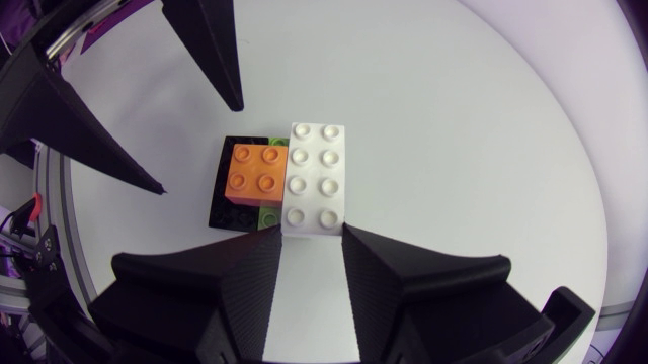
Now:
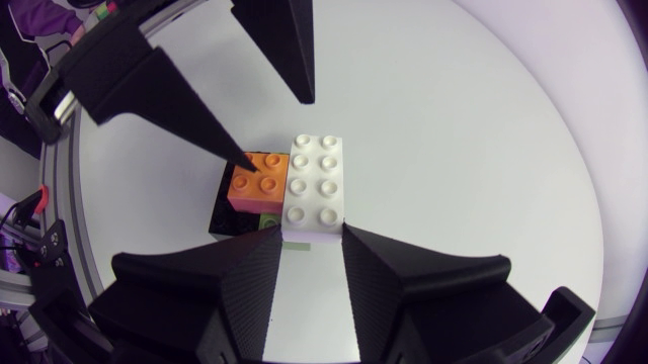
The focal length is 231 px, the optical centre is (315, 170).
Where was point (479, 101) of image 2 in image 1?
[478, 85]
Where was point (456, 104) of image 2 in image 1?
[454, 88]
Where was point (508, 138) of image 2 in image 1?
[510, 121]
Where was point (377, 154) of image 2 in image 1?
[375, 140]
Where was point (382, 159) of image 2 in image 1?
[380, 145]
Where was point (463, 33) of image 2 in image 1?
[458, 19]
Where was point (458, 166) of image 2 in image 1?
[459, 150]
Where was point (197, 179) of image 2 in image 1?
[194, 174]
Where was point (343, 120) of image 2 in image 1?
[339, 108]
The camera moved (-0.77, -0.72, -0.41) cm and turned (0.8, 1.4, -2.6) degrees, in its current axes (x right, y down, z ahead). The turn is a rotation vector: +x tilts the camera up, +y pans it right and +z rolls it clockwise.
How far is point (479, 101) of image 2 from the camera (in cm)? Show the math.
Match in image 1: (478, 85)
Lens distortion: too large to triangulate
Depth by eye ≈ 26.2 cm
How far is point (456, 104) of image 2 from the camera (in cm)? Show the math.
Match in image 1: (454, 88)
Lens distortion: too large to triangulate
Depth by eye ≈ 25.3 cm
